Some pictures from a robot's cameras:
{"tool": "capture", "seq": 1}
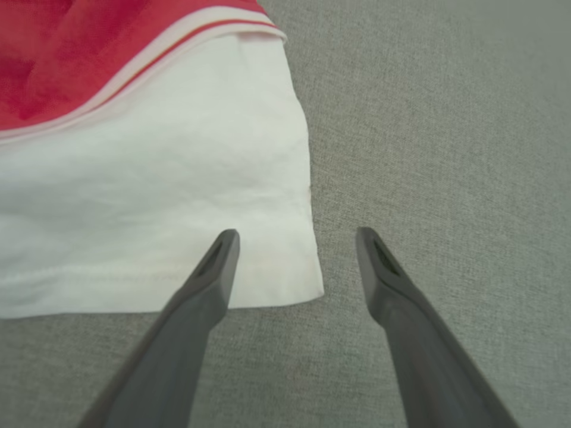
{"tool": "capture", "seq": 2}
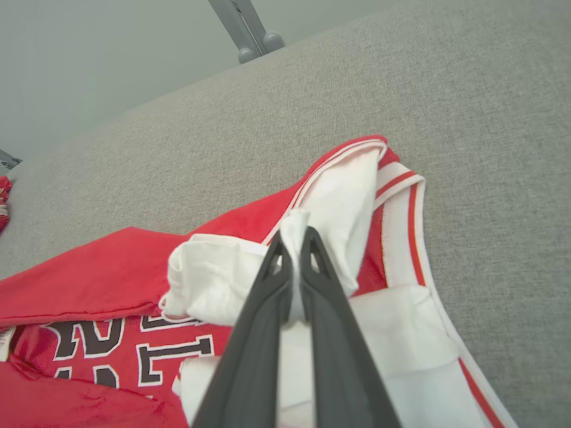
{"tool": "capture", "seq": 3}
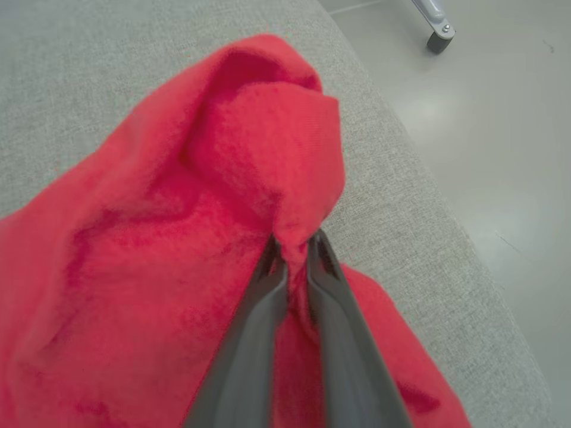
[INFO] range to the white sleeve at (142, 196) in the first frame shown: 100mm
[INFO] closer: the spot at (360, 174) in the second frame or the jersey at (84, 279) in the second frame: The spot at (360, 174) in the second frame
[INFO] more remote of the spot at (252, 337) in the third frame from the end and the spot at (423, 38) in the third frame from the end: The spot at (423, 38) in the third frame from the end
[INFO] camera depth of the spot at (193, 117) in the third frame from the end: 102mm
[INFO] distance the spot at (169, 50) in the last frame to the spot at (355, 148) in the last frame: 138mm
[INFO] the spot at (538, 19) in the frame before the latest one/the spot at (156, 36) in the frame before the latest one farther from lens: The spot at (156, 36) in the frame before the latest one
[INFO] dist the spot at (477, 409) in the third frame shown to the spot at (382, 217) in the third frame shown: 112mm
